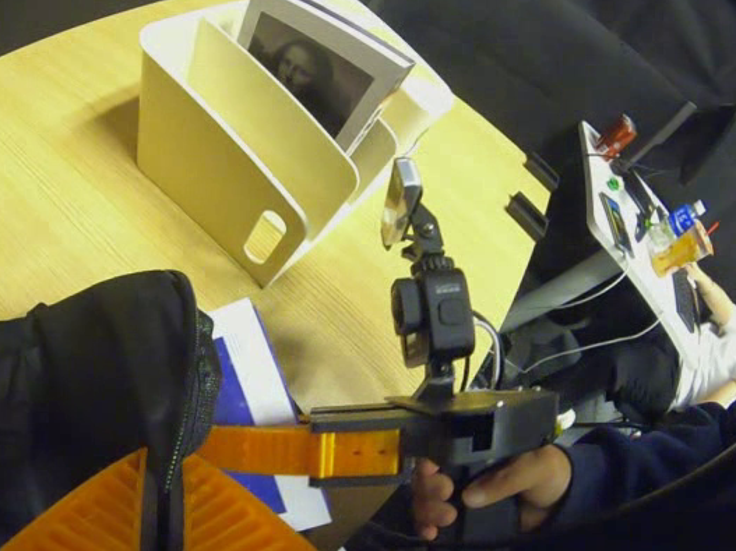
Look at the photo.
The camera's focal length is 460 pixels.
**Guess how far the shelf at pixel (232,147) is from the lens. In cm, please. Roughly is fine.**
It's 33 cm away.

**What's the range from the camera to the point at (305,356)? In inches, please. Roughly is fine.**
Around 18 in.

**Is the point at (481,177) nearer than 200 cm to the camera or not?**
yes

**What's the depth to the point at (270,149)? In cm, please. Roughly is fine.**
44 cm, roughly.

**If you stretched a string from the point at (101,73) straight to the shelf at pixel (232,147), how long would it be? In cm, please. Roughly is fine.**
Estimated: 35 cm.

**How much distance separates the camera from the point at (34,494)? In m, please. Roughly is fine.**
It's 0.22 m away.

